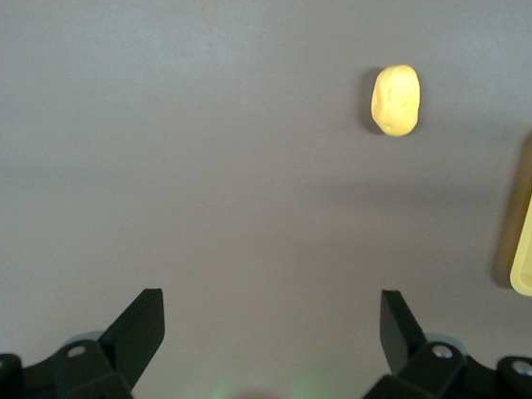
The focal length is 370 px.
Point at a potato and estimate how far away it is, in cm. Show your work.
Pixel: (397, 100)
Edges: (395, 65), (395, 136)
Apparent size = 136 - 65 = 71 px
Physical size ≈ 8.8 cm
Distance from the camera = focal length · physical size / apparent size = 370 · 8.8 / 71 = 45.9 cm
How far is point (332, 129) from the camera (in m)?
0.495
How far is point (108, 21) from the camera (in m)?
0.474
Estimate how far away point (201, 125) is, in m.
0.500
